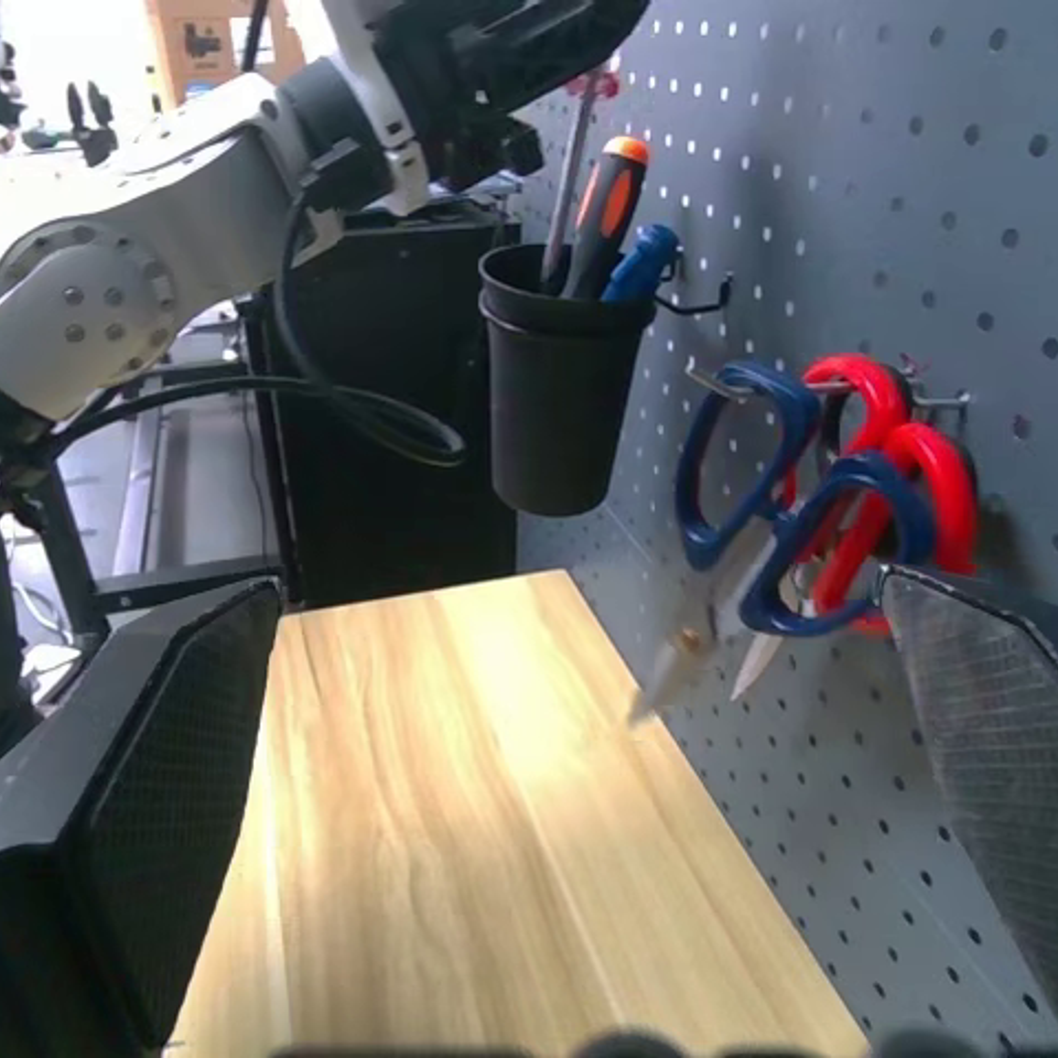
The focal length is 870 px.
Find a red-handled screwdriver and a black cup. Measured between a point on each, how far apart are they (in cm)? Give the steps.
Red-handled screwdriver: pixel (613, 188), depth ≈ 38.2 cm
Black cup: pixel (560, 351), depth ≈ 35.6 cm
Difference in the image plane ≈ 8.2 cm
Depth difference = 38.2 - 35.6 = 2.6 cm
Total distance = √(difference in the image plane² + depth difference²) = √(8.2² + 2.6²) = 8.6 cm
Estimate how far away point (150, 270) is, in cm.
25.9
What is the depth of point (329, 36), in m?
0.25
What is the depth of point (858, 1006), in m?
0.36
